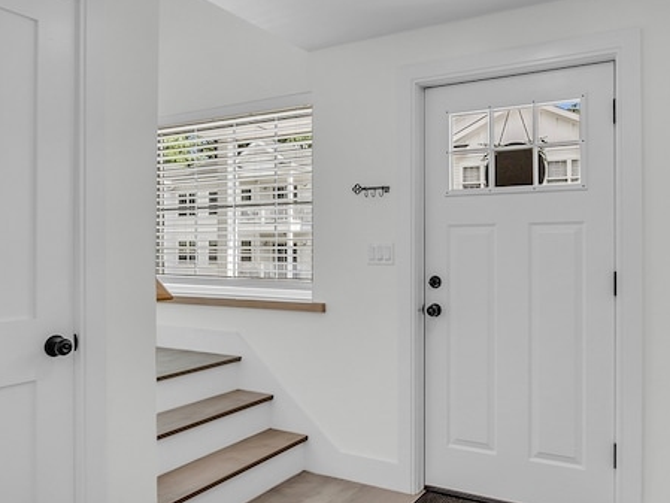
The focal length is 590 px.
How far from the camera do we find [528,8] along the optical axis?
2.51 m

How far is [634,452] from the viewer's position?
2.28m

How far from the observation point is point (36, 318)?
1883 mm

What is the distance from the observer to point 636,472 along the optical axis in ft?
7.45

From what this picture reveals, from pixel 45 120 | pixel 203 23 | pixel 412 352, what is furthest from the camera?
pixel 203 23

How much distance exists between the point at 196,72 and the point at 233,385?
184cm

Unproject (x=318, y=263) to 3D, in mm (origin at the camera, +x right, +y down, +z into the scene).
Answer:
(-81, 62, 3126)

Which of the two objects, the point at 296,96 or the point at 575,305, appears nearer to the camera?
the point at 575,305

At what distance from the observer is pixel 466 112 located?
108 inches

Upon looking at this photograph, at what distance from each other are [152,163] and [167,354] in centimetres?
161

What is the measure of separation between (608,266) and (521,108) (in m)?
0.80

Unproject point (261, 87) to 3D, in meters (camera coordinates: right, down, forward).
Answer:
(-0.40, -0.91, 3.32)

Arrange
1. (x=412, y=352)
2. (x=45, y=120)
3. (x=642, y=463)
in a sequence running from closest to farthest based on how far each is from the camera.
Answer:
(x=45, y=120) < (x=642, y=463) < (x=412, y=352)

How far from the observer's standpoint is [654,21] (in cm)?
224

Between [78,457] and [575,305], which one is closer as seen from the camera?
[78,457]

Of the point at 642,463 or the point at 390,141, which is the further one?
the point at 390,141

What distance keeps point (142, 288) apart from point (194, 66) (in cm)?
188

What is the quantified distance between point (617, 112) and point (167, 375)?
233 cm

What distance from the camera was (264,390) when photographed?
3.31 meters

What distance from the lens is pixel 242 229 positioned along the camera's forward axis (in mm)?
3536

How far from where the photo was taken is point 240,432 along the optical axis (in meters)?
3.08

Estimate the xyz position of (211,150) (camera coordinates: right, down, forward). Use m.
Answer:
(-0.73, -0.61, 3.64)

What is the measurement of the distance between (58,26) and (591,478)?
8.57 feet
